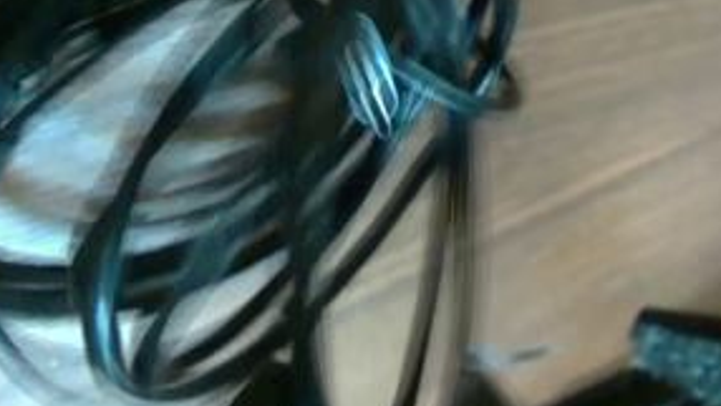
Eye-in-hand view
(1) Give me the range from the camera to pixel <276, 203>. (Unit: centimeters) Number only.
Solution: 20.9
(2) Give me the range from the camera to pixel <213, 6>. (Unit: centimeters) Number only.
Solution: 16.4
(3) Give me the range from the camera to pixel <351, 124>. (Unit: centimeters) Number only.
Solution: 19.0
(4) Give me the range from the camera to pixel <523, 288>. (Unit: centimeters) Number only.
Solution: 34.1
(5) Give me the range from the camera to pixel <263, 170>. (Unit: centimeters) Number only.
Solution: 20.4
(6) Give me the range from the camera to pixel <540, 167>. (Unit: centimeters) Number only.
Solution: 27.7
